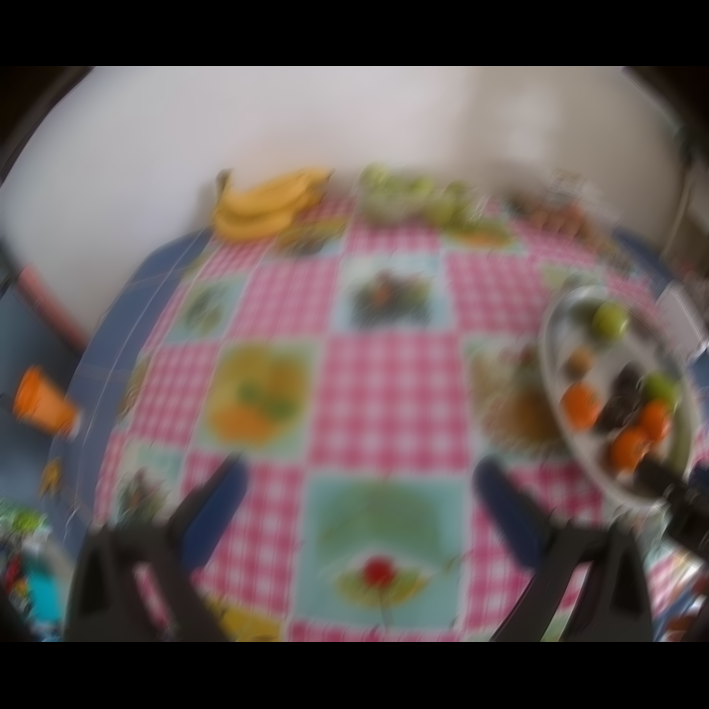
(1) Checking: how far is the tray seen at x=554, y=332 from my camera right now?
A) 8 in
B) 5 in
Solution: A
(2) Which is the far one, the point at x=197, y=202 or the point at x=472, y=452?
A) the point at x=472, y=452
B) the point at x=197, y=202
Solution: B
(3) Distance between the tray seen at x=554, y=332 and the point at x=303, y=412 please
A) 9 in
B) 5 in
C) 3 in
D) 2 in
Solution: A
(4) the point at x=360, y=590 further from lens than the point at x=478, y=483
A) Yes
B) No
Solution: A
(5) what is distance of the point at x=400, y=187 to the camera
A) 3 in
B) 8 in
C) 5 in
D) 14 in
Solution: D
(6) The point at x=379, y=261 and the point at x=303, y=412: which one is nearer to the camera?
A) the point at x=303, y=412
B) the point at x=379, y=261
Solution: A
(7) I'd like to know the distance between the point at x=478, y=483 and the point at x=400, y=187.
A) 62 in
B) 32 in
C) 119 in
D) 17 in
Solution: D
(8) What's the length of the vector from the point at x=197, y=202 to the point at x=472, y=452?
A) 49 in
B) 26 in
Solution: B
